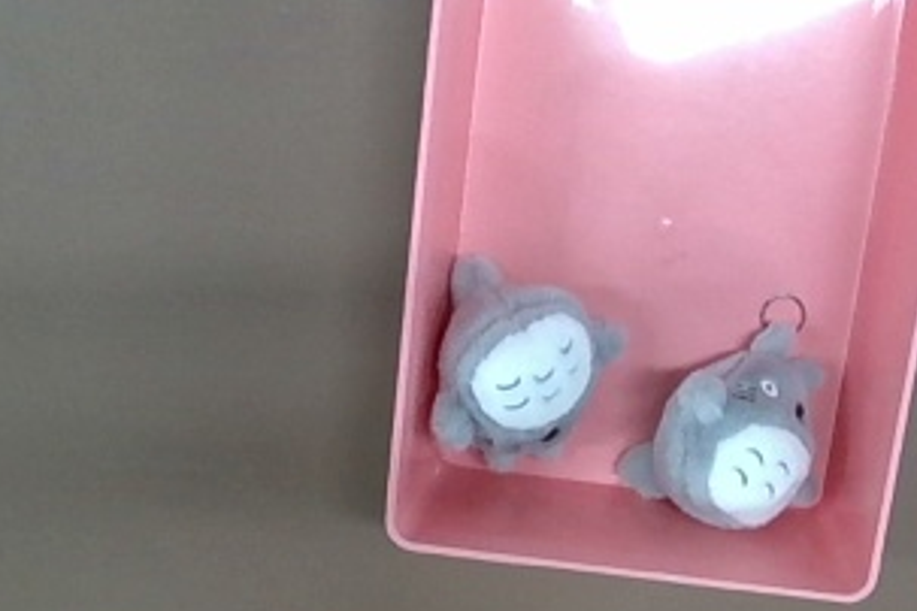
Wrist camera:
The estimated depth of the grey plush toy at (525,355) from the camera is 587mm.
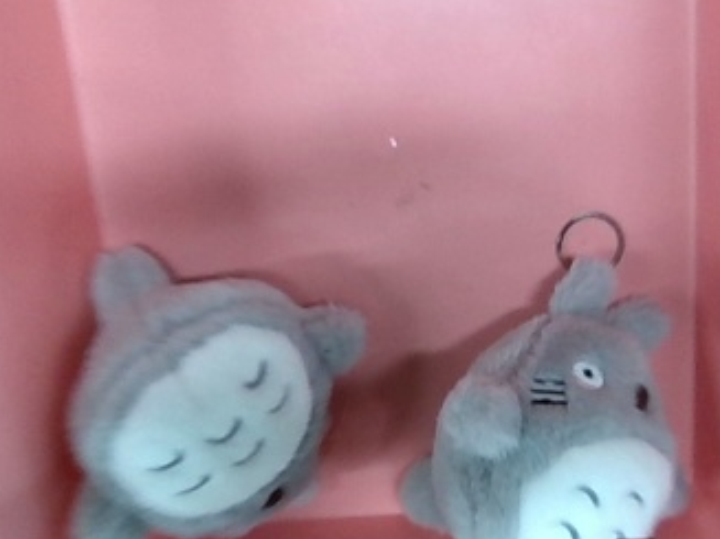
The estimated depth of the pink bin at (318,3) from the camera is 287mm.
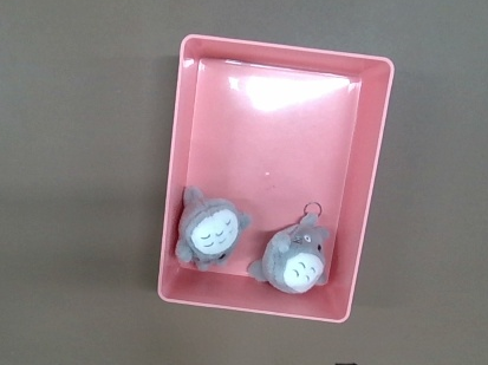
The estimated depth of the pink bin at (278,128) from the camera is 623mm.
